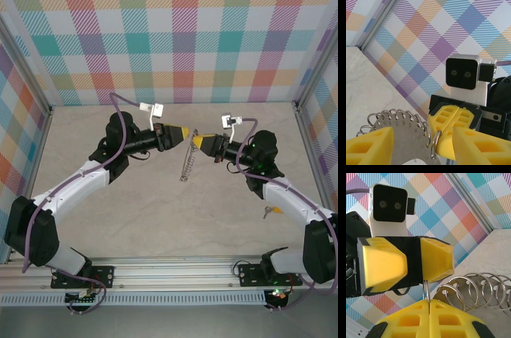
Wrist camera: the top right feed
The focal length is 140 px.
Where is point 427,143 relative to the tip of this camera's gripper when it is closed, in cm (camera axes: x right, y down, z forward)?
(0.3, 2.3, 3.6)

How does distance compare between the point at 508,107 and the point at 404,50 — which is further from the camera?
the point at 404,50

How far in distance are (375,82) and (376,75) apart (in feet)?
0.163

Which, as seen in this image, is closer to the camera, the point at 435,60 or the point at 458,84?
the point at 458,84

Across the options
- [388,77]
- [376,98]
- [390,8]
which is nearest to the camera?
[376,98]

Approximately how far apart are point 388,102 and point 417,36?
353mm

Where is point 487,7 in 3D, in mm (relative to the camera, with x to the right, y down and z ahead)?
(243, -309, 566)

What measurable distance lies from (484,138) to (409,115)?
8.5cm

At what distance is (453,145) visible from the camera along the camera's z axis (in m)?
0.093

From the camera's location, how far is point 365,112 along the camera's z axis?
46.3 centimetres

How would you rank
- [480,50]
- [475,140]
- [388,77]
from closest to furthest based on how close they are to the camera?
[475,140] < [480,50] < [388,77]

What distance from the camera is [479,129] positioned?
177 mm

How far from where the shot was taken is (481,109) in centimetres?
18.7

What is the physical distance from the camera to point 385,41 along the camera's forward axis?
728 millimetres

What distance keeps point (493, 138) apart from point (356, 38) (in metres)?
0.779

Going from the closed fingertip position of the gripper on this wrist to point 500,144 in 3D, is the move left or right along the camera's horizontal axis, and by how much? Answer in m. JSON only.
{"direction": "right", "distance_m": 0.039}

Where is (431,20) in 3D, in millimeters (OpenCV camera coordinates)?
(15, -292, 638)

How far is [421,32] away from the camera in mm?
664

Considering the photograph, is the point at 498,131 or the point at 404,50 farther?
the point at 404,50

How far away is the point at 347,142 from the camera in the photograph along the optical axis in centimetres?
6.7

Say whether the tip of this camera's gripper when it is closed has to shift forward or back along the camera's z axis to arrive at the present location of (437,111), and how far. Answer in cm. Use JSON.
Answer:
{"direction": "forward", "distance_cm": 6.6}

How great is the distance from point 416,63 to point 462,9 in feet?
1.062

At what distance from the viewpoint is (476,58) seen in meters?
0.168

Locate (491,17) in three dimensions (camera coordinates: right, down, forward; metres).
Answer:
(0.264, -0.273, 0.570)

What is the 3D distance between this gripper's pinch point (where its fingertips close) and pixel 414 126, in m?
0.049

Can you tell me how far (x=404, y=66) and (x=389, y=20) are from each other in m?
0.251

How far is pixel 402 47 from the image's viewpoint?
0.710 m
